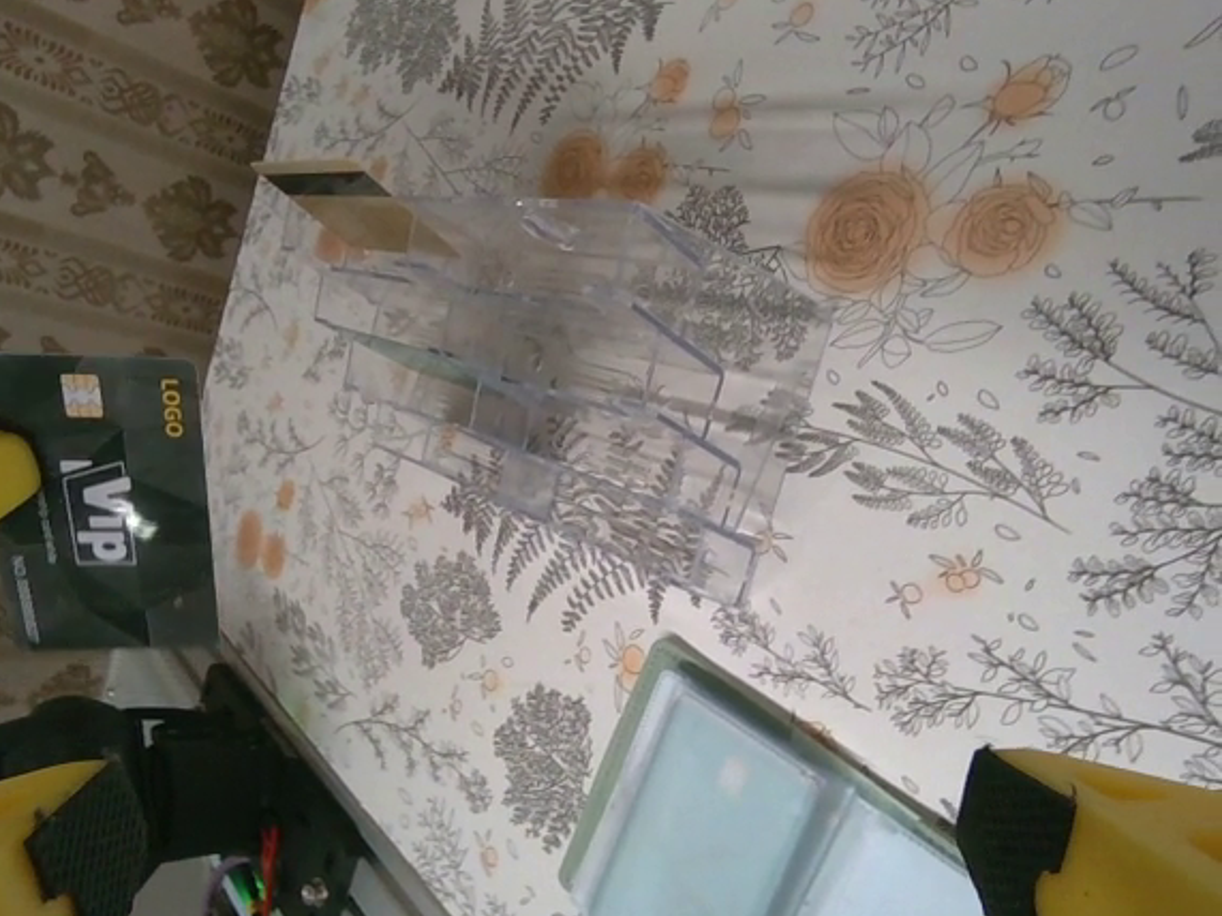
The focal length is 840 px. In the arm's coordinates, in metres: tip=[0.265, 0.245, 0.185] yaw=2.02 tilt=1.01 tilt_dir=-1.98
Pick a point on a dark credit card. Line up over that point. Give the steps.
Dark credit card: at (108, 506)
Going straight down, the gripper lands at: (1045, 731)
Gap right in the image ≈ -0.157 m
Gap up in the image ≈ 0.060 m
Image right, in the arm's axes = (cos(yaw), sin(yaw)) = (cos(2.02), sin(2.02)) = (-0.434, 0.901)
Image up, in the arm's axes = (-sin(yaw), cos(yaw)) = (-0.901, -0.434)
Move = gap right × image right + gap up × image up = -0.157 × (-0.434, 0.901) + 0.060 × (-0.901, -0.434) = (0.014, -0.167) m
Target = tip + move = (0.265, 0.245) + (0.014, -0.167) = (0.279, 0.078) m
Length of the move = √(0.014² + (-0.167)²) = 0.168 m
Already lined up (within 0.02 m)? 0.168 ≥ 0.02, so no
